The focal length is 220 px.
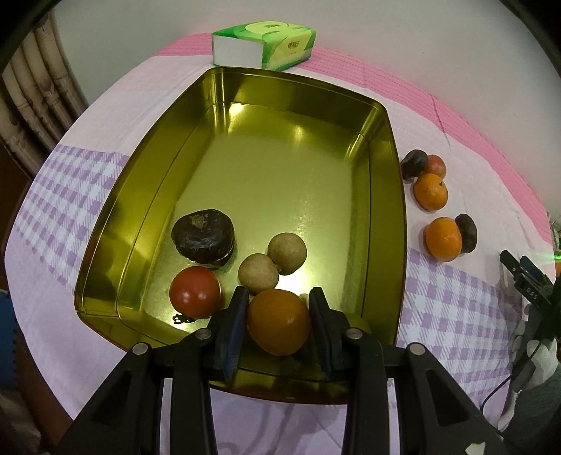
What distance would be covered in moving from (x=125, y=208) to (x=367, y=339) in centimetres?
15.4

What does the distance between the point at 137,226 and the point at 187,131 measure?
0.320 feet

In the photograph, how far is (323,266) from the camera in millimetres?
149

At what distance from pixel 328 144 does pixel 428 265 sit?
14.7cm

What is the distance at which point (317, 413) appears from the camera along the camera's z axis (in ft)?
0.364

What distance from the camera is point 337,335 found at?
7.5 centimetres

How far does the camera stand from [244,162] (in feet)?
0.561

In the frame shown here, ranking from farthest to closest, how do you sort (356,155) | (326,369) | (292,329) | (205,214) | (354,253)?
1. (356,155)
2. (354,253)
3. (205,214)
4. (292,329)
5. (326,369)

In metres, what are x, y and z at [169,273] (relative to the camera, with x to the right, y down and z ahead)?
(-0.076, 0.024, 0.134)

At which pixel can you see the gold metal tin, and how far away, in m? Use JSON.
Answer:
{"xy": [386, 147], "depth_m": 0.148}

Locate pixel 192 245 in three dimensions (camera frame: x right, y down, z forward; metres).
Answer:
(-0.048, 0.004, 0.114)

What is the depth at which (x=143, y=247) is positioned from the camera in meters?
0.136

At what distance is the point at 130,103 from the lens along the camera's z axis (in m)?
0.194

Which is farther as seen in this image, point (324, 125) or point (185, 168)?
point (324, 125)

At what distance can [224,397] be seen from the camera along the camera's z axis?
0.110m

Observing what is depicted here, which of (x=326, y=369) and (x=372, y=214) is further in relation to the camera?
(x=372, y=214)

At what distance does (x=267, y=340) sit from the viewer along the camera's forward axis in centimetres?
9.0

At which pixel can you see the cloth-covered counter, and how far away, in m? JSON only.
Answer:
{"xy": [455, 315], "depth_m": 0.145}

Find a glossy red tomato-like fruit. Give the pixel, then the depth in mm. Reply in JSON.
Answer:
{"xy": [195, 292], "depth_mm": 108}

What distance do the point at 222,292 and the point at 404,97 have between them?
39.5cm
